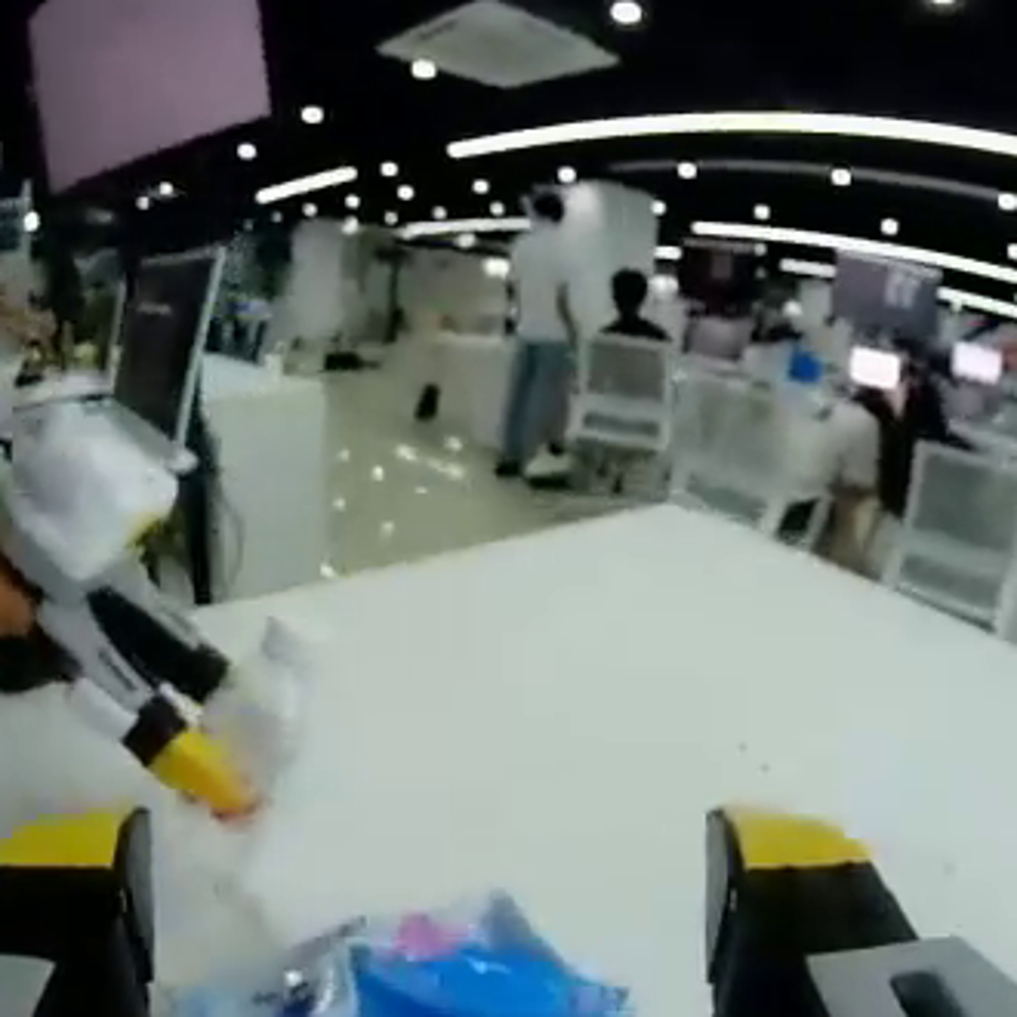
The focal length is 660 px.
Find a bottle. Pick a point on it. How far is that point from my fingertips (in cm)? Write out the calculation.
Where the fingertips would meet: at (474, 797), depth ≈ 12.8 cm
Bottle: at (260, 713), depth ≈ 29.2 cm
Forward = object depth − fingertip depth = 29.2 − 12.8 = 16.4 cm
Right of the fingertips ≈ -8.6 cm
Down from the fingertips ≈ 3.0 cm
Total distance = √(forward² + right² + down²) = √(16.4² + (-8.6)² + 3.0²) = 18.8 cm
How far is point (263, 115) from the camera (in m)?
0.515
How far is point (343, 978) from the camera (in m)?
0.243
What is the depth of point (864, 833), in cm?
39.2
